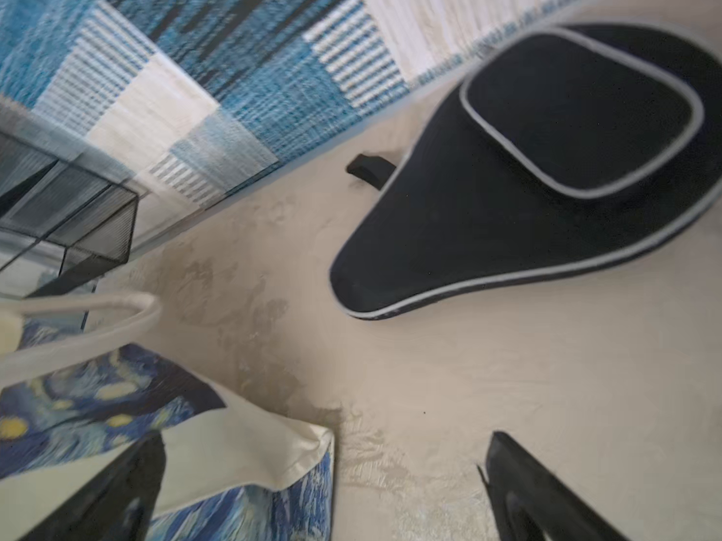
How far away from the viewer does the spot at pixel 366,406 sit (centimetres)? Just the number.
28.8
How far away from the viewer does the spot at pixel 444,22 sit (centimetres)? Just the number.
34.2
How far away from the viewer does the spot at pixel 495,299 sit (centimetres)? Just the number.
26.4
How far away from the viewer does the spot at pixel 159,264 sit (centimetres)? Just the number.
59.4
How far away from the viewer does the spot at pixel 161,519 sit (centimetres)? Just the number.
17.3
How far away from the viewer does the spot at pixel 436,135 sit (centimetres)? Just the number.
30.0
